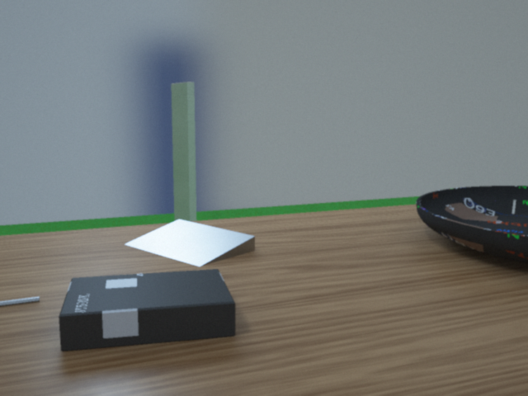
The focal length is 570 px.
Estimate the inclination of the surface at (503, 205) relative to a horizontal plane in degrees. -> 30
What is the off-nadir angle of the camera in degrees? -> 80
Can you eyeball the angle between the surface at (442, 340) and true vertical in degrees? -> 90
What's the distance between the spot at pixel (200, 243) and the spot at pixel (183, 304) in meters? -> 0.160
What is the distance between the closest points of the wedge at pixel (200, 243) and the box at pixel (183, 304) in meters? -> 0.065
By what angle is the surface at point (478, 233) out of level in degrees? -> 81
